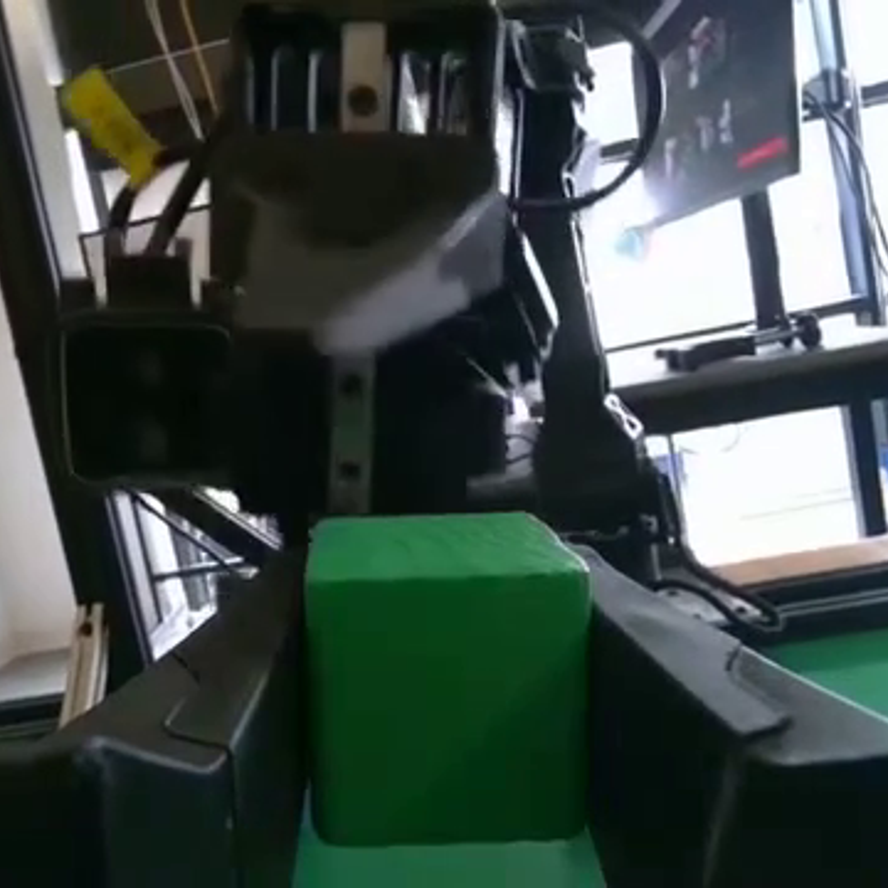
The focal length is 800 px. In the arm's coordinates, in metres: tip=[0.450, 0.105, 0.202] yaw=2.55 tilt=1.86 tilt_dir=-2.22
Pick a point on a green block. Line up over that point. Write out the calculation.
Green block: pixel (445, 664)
Where the gripper would land: (440, 579)
Error right in the image ~ -0.003 m
Error up in the image ~ -0.022 m
Image right, in the arm's axes = (cos(yaw), sin(yaw)) = (cos(2.55), sin(2.55)) = (-0.830, 0.558)
Image up, in the arm's axes = (-sin(yaw), cos(yaw)) = (-0.558, -0.830)
Move = error right * image right + error up * image up = -0.003 * (-0.830, 0.558) + (-0.022) * (-0.558, -0.830) = (0.015, 0.017) m
Target = tip + move = (0.450, 0.105) + (0.015, 0.017) = (0.465, 0.122) m
Distance to move = sqrt(0.015**2 + 0.017**2) = 0.023 m
Lined up to begin with (within 0.02 m)? 0.023 >= 0.02, so no
